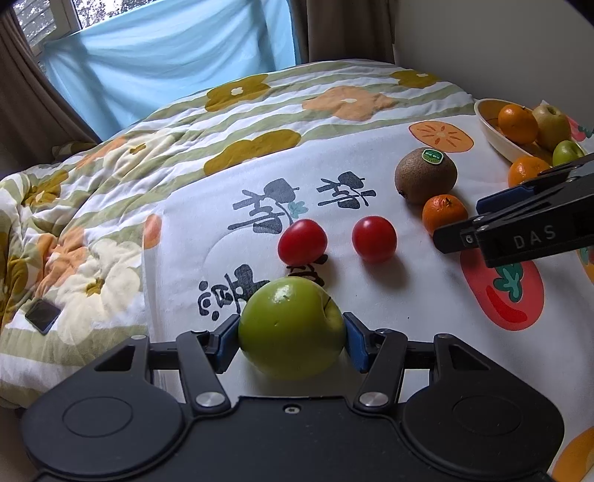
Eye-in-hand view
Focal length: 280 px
Where in the image can you see a white printed cloth? Answer 'unknown' if you can't see it.
(408, 296)
Before I do anything, I need to know how wide the green apple @ (291, 326) is. Use a full sentence. Answer 'unknown' if you can't see it.
Side to side, the width of the green apple @ (291, 326) is about 1.9 inches.
